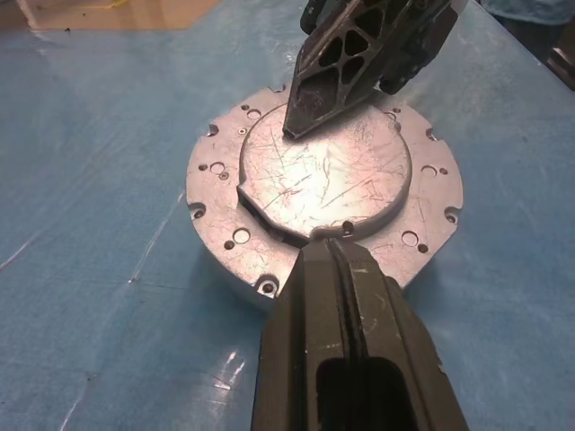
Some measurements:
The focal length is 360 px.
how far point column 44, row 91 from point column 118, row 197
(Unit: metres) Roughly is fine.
0.18 m
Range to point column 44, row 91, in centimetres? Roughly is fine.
29 cm
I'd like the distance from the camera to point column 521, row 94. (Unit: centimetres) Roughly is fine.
25 cm
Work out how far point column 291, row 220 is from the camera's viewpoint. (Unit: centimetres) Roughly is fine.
11 cm
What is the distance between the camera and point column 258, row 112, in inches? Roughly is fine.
5 in
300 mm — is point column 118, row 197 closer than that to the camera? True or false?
true
